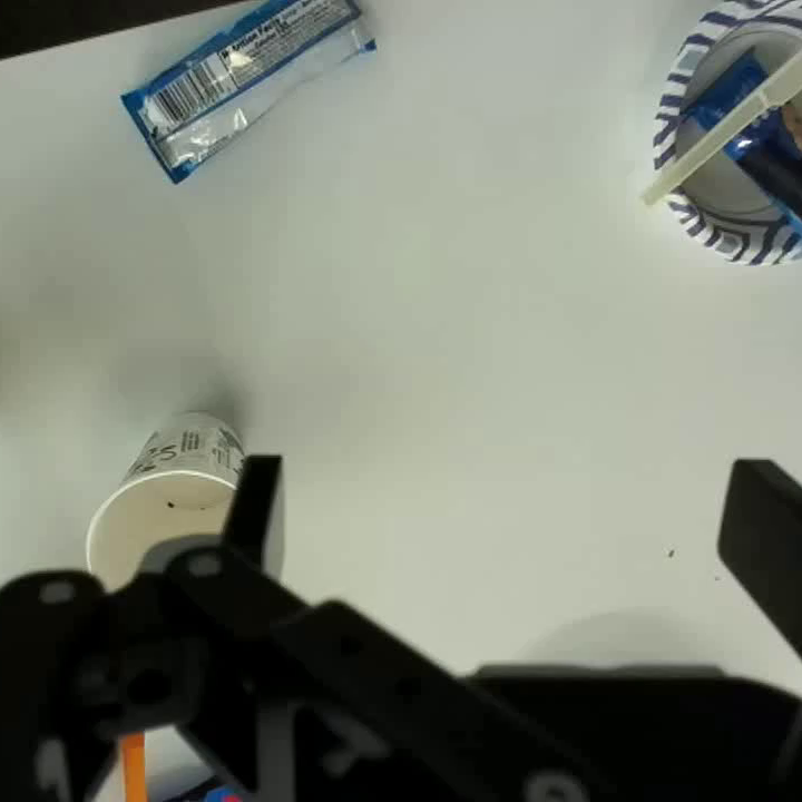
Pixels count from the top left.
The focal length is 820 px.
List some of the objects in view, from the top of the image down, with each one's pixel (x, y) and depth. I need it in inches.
- blue snack bar wrapper: [189, 111], 16.3 in
- white paper cup: [153, 455], 17.4 in

